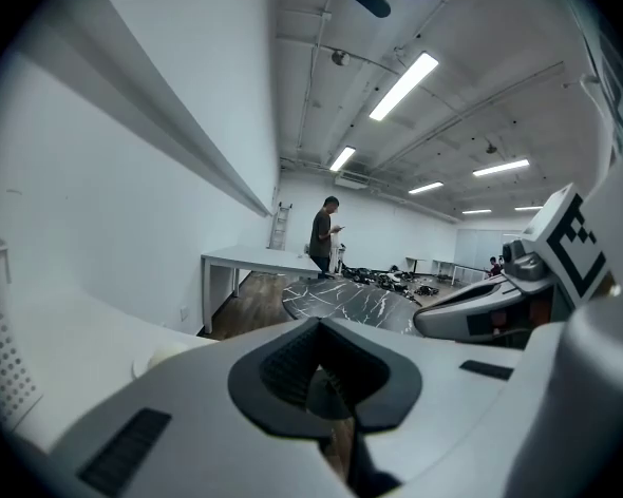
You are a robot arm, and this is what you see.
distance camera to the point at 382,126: 2.53 metres
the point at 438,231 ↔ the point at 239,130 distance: 7.39 metres
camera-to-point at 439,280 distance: 5.04 metres
